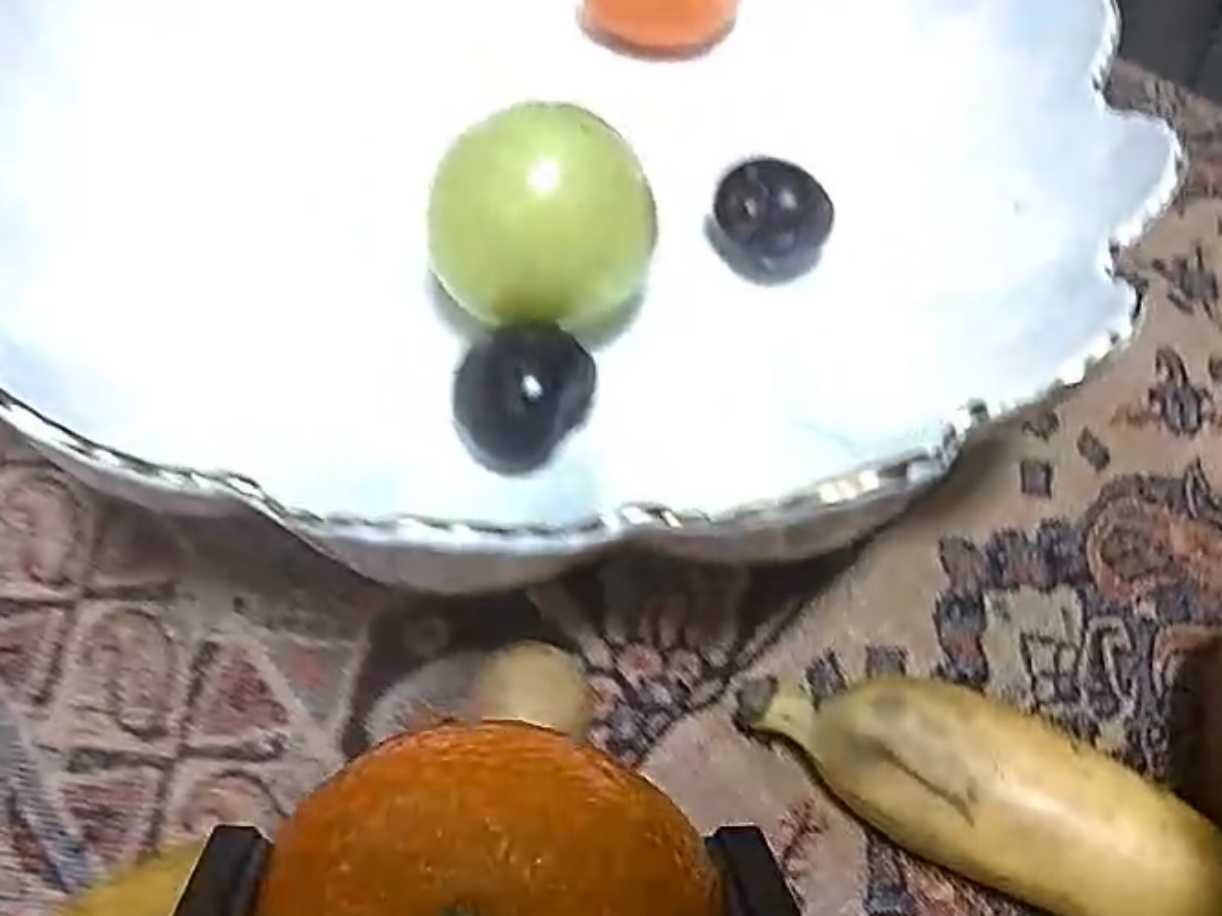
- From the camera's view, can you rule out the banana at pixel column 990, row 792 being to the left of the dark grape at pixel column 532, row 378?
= yes
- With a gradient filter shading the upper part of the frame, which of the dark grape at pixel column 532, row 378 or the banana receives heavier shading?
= the dark grape
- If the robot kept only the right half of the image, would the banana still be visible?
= yes
